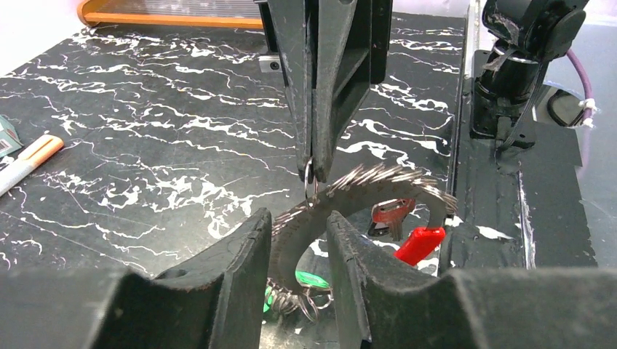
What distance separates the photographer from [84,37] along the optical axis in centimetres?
59.5

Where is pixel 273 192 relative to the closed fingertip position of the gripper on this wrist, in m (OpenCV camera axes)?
(-0.029, -0.002, 0.187)

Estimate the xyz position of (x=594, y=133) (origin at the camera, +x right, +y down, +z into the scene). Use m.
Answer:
(0.346, -0.053, 0.369)

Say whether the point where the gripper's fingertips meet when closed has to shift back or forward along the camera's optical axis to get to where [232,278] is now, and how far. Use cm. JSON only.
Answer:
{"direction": "back", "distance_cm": 8.0}

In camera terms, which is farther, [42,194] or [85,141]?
[85,141]

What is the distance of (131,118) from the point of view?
42.8 centimetres

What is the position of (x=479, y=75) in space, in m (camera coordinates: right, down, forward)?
(0.244, -0.141, 0.431)

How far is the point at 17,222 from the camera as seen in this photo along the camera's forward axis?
326mm

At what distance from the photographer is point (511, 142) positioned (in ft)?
1.099

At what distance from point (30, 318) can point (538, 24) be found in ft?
1.399

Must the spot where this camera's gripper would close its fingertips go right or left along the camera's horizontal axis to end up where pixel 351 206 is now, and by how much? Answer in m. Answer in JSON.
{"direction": "right", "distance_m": 0.026}

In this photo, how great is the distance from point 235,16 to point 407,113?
40.2 centimetres

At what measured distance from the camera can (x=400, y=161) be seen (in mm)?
356

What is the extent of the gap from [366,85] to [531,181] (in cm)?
25.6

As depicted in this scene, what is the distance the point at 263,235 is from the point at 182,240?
0.215m

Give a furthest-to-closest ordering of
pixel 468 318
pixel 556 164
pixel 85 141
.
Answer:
pixel 85 141, pixel 556 164, pixel 468 318

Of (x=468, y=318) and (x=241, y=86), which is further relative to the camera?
(x=241, y=86)

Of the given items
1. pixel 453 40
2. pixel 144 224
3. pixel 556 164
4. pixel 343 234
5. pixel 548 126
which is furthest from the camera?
pixel 453 40

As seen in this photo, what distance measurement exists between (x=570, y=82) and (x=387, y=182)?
46.1 centimetres

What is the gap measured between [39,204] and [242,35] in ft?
1.340

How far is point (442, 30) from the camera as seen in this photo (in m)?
0.547

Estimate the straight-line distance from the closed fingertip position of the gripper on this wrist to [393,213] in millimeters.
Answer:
53

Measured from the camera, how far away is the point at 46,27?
574 millimetres

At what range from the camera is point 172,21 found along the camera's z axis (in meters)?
0.570

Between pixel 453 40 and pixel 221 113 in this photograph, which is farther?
pixel 453 40

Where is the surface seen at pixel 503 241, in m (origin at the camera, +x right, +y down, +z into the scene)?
(0.186, 0.059, 0.289)

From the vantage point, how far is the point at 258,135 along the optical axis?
1.289ft
